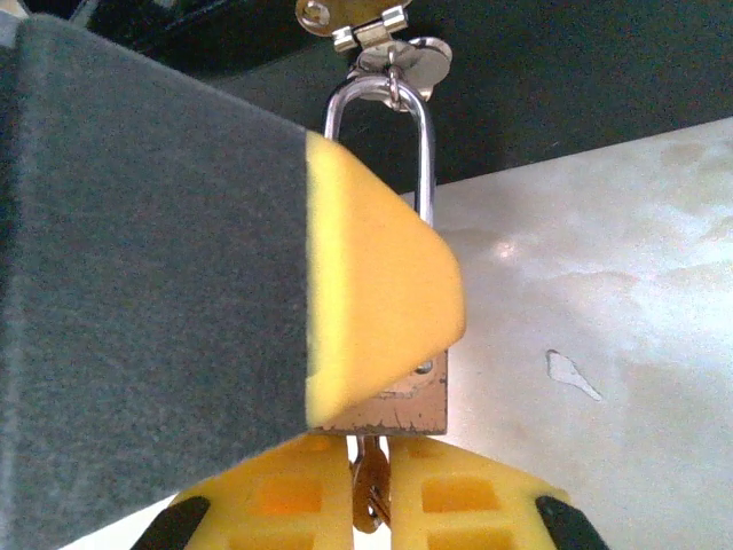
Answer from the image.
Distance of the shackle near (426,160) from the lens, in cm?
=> Measured from the camera, the shackle near (426,160) is 9.2 cm away.
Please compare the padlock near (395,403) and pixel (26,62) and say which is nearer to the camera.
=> Of the two, the padlock near (395,403) and pixel (26,62), the one nearest the camera is pixel (26,62).
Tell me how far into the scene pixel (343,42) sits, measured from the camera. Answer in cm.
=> The distance from the camera to pixel (343,42) is 9.5 cm.
